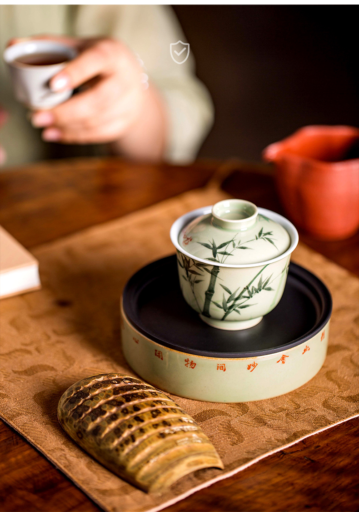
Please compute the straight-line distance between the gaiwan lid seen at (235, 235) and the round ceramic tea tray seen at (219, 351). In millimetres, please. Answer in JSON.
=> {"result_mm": 89}
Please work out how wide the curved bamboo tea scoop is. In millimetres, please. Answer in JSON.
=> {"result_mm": 61}
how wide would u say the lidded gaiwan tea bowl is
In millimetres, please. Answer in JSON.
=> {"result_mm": 95}
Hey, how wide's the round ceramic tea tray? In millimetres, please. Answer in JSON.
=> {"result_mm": 154}
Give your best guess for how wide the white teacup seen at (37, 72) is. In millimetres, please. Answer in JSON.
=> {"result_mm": 75}
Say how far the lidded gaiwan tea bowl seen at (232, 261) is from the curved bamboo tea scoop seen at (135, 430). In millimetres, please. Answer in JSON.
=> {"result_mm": 134}
